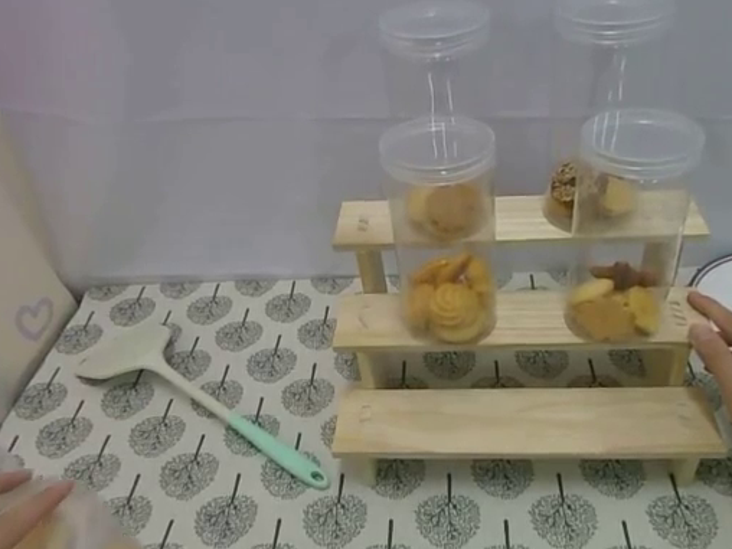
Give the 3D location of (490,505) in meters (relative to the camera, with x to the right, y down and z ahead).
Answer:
(0.098, 0.200, 0.533)

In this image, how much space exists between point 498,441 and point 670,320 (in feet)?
0.550

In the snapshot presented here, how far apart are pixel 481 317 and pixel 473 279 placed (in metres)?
0.031

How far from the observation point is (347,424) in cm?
55.1

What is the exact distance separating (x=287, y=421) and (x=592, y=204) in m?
0.339

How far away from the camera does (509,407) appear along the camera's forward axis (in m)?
0.542

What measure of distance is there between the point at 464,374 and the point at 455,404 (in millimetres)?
97

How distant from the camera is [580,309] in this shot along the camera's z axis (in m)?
0.509

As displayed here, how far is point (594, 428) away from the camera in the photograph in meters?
0.508

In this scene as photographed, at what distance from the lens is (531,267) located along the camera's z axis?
0.760 m

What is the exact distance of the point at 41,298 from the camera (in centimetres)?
75.7

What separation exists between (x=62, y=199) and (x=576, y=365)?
561mm

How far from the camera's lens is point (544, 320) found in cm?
53.4

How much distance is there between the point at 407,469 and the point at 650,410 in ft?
0.666

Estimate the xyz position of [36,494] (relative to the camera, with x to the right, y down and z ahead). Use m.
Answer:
(-0.192, 0.143, 0.419)

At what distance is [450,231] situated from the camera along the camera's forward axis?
53.4 centimetres

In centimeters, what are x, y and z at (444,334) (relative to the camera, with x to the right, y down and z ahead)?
(6.1, 5.0, 51.8)

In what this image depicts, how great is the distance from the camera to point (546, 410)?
534mm
